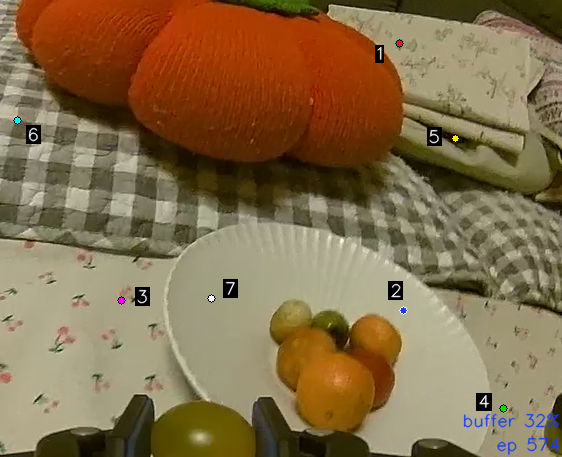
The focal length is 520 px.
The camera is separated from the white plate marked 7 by 305 mm.
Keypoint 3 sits 309 mm from the camera.
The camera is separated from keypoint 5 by 618 mm.
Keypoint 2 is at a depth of 366 mm.
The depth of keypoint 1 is 684 mm.
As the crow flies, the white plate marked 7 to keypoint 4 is 243 mm.
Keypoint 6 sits 336 mm from the camera.
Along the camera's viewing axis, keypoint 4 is 361 mm out.
